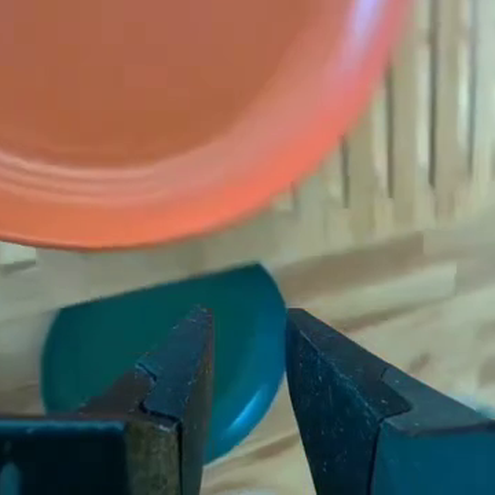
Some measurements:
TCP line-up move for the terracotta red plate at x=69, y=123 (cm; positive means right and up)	-5.7, 4.5
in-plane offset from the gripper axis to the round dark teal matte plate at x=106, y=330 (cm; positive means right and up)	-9.3, -11.6
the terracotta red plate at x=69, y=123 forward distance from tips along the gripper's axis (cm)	5.2
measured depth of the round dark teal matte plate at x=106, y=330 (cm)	33.8
